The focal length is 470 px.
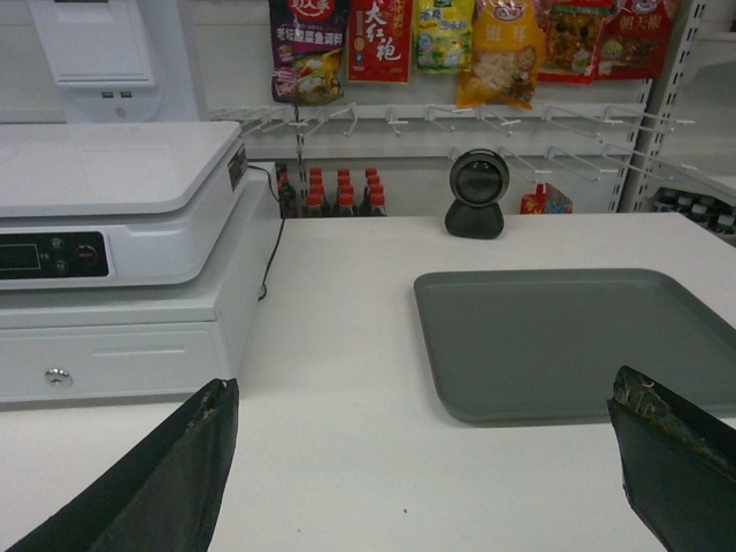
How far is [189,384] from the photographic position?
16.42 inches

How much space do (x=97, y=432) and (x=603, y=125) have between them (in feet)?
4.183

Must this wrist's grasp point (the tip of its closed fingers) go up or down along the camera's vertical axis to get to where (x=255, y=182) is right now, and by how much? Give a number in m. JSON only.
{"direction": "up", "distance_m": 0.168}

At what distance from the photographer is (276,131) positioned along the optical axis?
3.790ft

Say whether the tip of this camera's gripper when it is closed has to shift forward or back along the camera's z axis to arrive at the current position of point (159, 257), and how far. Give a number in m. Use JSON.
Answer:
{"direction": "forward", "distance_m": 0.262}

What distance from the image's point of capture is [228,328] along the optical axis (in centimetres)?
42.1

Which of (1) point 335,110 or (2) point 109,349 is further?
(1) point 335,110

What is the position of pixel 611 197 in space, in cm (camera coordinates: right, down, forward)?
(65.7, -25.1, 131.1)

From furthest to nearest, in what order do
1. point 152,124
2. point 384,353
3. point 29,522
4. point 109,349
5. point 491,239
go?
point 491,239
point 152,124
point 384,353
point 109,349
point 29,522

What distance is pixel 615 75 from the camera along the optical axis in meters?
1.109

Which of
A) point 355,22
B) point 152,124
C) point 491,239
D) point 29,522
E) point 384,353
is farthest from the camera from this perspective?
point 355,22

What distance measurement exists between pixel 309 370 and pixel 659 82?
3.982 ft

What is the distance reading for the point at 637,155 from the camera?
126.1 centimetres

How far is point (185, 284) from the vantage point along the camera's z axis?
0.401 metres

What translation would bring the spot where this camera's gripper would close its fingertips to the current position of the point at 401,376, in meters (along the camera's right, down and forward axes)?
(0.014, 0.069, 0.367)

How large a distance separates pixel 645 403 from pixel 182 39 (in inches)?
27.18

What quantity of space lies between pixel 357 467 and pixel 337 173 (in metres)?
0.903

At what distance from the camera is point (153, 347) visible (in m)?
0.394

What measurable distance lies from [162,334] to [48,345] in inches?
3.68

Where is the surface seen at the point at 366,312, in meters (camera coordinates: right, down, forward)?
(-0.016, 0.033, 0.567)

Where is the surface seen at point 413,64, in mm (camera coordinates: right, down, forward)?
(81, -524, 1097)

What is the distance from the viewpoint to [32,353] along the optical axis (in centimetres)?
38.5

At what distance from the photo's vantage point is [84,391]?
40.9 centimetres

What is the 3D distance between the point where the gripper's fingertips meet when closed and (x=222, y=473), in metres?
0.045

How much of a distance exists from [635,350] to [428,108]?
83.3 centimetres

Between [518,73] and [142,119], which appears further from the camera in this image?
[518,73]
